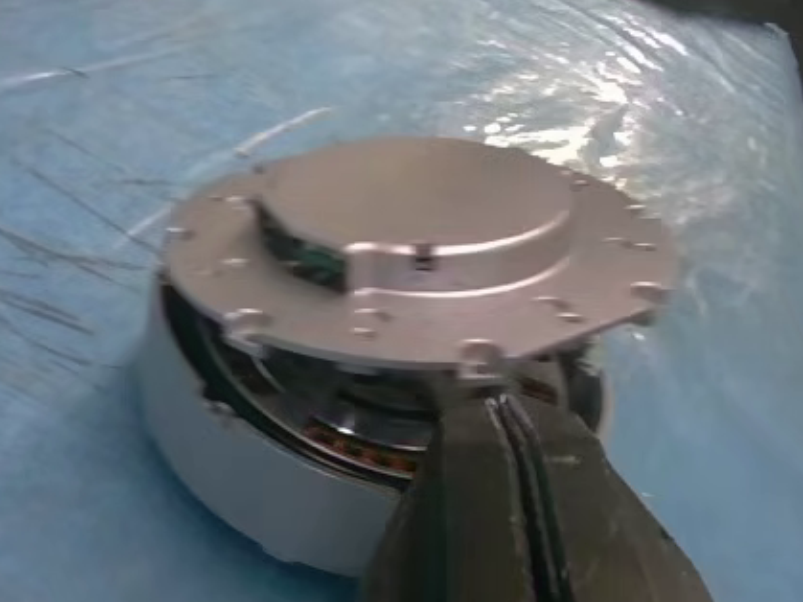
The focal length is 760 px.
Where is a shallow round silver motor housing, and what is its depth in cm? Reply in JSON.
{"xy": [342, 280], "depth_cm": 11.1}
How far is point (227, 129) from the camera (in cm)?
26.5
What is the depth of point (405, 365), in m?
0.102
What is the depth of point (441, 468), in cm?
7.5
